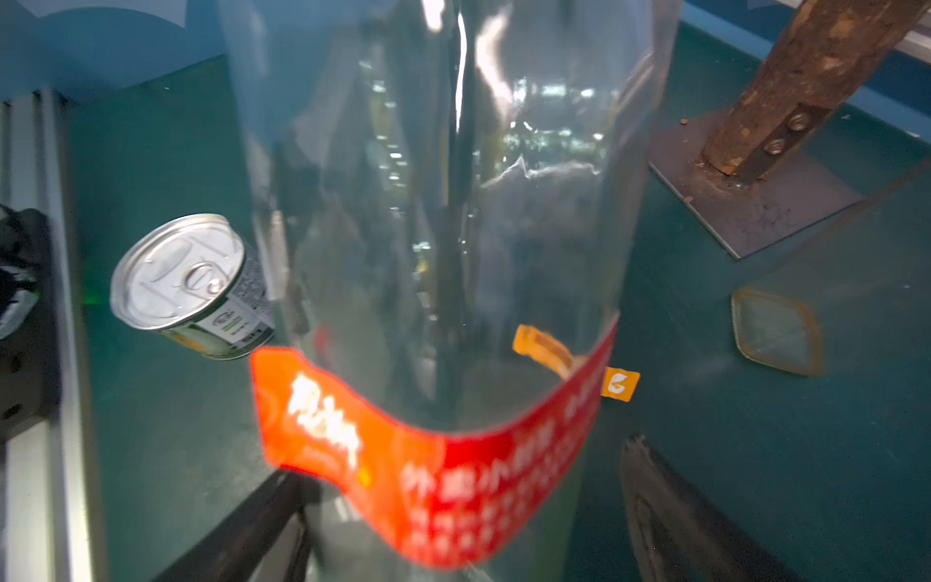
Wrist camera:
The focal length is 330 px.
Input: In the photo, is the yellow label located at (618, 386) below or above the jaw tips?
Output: above
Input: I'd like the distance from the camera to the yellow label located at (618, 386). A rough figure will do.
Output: ~0.22 m
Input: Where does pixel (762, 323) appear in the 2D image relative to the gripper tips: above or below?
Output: above
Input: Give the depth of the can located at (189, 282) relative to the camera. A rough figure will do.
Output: ~0.21 m
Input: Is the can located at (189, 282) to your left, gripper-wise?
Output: yes
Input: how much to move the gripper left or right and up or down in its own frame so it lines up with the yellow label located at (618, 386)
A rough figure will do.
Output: right 0.10 m / down 0.07 m
